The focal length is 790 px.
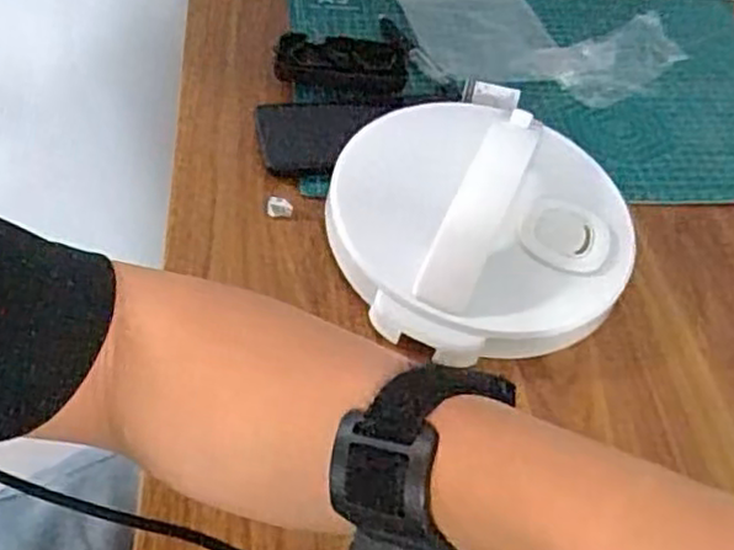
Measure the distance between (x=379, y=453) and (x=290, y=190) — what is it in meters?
0.344

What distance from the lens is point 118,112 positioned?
0.873 meters

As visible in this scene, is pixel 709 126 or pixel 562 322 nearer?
pixel 562 322

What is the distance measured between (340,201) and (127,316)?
24.2cm

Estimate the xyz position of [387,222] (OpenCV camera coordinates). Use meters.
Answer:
(0.012, -0.035, 0.511)

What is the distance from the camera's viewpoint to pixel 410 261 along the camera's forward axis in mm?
495

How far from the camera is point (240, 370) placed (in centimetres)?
28.3

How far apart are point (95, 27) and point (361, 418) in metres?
0.682

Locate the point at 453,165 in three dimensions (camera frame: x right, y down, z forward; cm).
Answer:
(5.7, -7.4, 53.2)

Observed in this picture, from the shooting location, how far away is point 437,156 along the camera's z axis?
53.8cm

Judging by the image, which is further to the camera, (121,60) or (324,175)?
(121,60)

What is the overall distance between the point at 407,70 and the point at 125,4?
1.068ft

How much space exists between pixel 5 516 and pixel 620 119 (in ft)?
1.839

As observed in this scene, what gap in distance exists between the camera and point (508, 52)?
70.6cm

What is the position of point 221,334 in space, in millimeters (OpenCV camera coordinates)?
(-55, 22, 292)

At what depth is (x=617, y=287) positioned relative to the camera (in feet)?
1.709

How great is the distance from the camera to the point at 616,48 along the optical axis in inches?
27.00

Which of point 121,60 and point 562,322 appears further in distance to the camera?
point 121,60

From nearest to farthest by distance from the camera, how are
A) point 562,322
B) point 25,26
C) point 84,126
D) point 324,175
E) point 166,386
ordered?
point 166,386
point 562,322
point 324,175
point 25,26
point 84,126

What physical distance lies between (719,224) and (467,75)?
23.0 centimetres

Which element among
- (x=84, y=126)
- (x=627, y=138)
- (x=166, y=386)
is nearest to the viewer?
(x=166, y=386)

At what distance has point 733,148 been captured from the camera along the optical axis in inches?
25.79

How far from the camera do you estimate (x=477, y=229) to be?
0.514m
